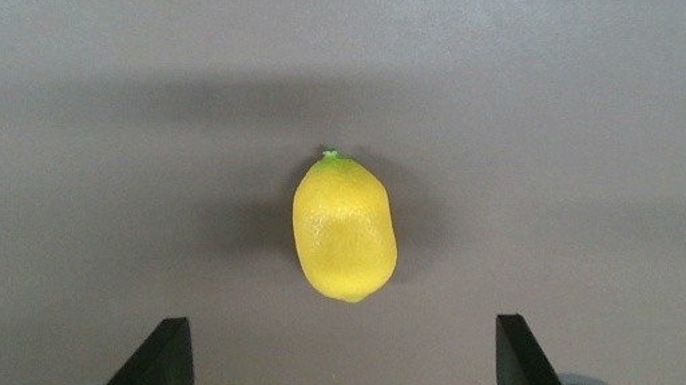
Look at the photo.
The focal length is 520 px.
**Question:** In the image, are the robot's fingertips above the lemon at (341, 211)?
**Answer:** no

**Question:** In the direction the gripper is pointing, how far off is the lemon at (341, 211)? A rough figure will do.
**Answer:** 5 in

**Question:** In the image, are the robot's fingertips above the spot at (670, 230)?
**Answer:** no

